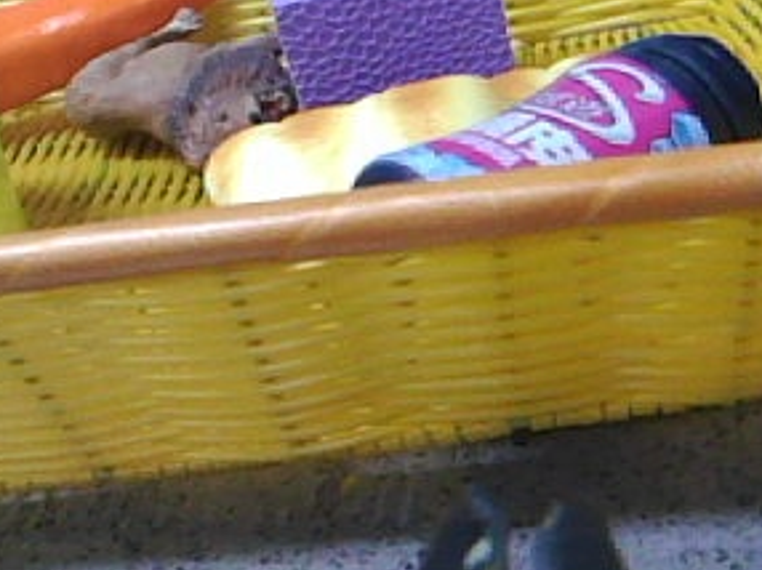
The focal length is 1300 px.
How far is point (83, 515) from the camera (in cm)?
25.9
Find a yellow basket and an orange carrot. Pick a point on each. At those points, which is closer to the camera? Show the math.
Yellow basket: pixel (158, 331), depth ≈ 21.1 cm
Orange carrot: pixel (33, 43), depth ≈ 41.2 cm
Comparison: 21.1 < 41.2
Closer: yellow basket
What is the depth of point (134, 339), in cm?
21.2
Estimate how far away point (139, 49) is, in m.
0.408
